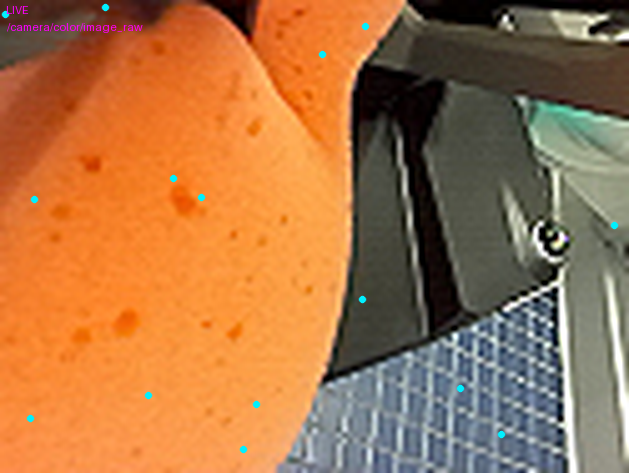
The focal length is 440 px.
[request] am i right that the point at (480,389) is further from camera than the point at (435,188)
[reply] Yes.
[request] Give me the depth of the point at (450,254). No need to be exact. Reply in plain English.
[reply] Relative to the camera, the point at (450,254) sits at a depth of 0.47 metres.
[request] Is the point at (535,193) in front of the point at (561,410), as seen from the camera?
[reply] Yes.
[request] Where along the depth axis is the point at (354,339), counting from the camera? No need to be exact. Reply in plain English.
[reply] The z-distance from the camera to the point at (354,339) is 0.43 metres.
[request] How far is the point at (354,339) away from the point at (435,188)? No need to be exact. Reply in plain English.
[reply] A straight line from the point at (354,339) to the point at (435,188) would be 0.18 metres long.
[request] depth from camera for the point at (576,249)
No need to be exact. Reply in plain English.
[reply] The point at (576,249) appears at a camera distance of 1.08 metres.
